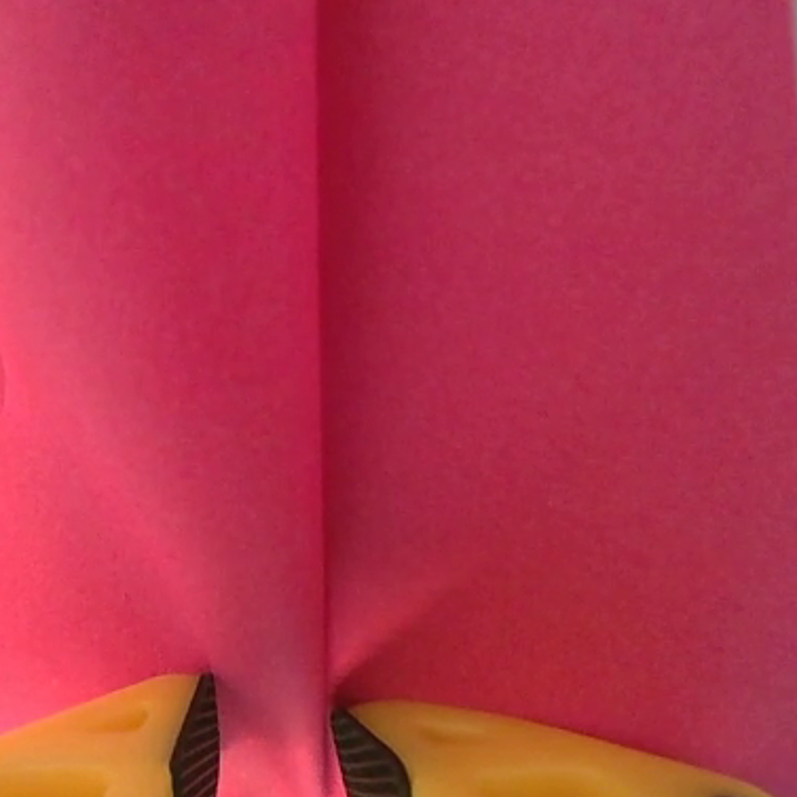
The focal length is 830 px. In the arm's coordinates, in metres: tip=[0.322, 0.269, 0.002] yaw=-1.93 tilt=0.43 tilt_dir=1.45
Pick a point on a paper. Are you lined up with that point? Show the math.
Paper: pixel (284, 290)
Where the gripper would land: (294, 713)
Gap right in the picture ≈ 0.001 m
Gap up in the picture ≈ 0.053 m
Picture right, in the arm's axes = (cos(yaw), sin(yaw)) = (cos(-1.93), sin(-1.93)) = (-0.352, -0.936)
Picture up, in the arm's axes = (-sin(yaw), cos(yaw)) = (0.936, -0.352)
Move = gap right × picture right + gap up × picture up = 0.001 × (-0.352, -0.936) + 0.053 × (0.936, -0.352) = (0.049, -0.020) m
Goal = tip + move = (0.322, 0.269) + (0.049, -0.020) = (0.371, 0.249) m
Length of the move = √(0.049² + (-0.020)²) = 0.053 m
Lined up (within 0.02 m)? 0.053 ≥ 0.02, so no
